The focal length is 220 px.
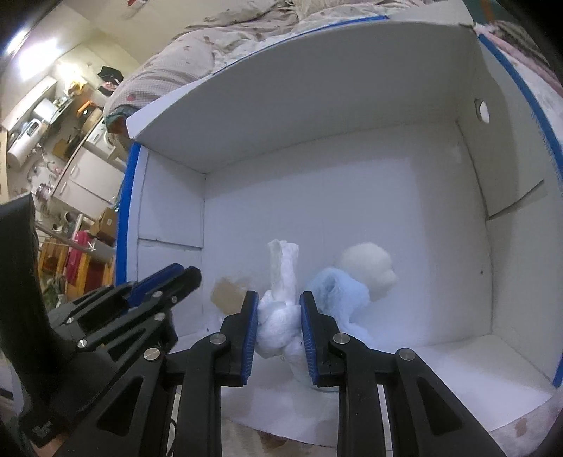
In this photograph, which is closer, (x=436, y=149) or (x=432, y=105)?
(x=432, y=105)

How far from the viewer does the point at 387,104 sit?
14.7 centimetres

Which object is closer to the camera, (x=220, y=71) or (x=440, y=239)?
(x=220, y=71)

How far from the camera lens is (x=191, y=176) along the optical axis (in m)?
0.26

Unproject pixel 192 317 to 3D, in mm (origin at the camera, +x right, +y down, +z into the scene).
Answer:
(-106, 90, 238)

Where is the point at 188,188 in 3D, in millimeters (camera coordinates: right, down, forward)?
(-117, -70, 253)

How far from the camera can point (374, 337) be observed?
0.16 meters

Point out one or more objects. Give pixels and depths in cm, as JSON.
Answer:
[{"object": "light blue plush", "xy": [340, 299], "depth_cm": 12.4}, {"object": "white plush toy", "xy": [280, 316], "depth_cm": 10.3}, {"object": "white box", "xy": [352, 197], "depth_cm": 18.9}]

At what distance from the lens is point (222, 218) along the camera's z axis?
259 mm

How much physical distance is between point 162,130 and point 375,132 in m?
0.22

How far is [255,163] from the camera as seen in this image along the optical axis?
0.24 metres

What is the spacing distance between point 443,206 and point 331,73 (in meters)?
0.14

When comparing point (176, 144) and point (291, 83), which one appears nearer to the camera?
point (291, 83)

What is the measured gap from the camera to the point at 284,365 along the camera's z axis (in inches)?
5.85

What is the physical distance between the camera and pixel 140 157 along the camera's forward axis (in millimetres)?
186

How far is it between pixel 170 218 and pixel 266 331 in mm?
185

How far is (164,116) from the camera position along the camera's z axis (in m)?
0.16

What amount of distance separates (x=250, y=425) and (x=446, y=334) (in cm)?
16.8
